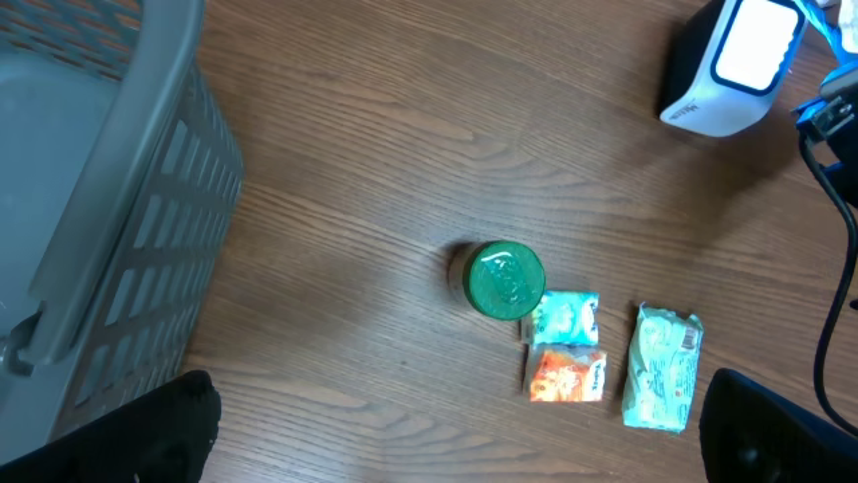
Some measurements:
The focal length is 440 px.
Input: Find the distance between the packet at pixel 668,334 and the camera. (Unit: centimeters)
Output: Looks like 44.5 centimeters.
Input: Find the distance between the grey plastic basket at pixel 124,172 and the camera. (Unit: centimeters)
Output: Looks like 13.4 centimeters.
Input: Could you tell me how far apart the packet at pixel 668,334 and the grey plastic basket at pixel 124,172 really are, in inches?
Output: Roughly 18.7 inches.
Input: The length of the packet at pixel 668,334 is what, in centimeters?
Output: My estimate is 11.8 centimeters.
